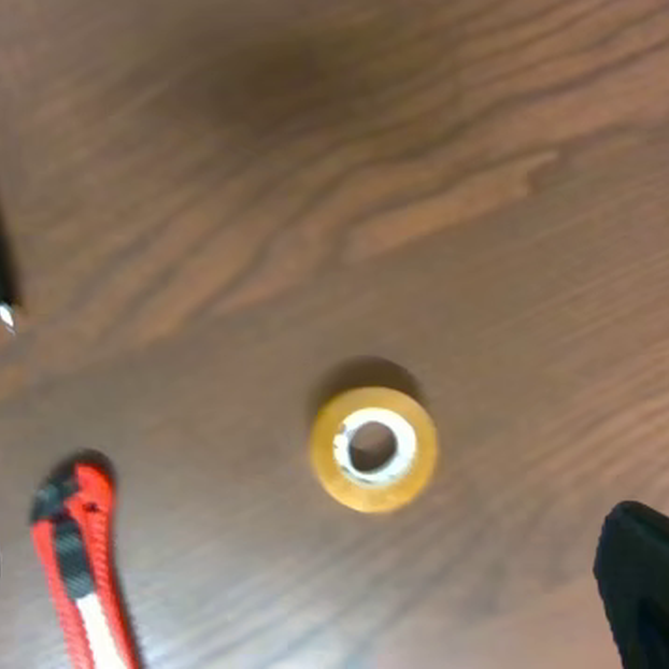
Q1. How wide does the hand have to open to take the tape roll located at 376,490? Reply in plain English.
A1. Around 0.06 metres across.

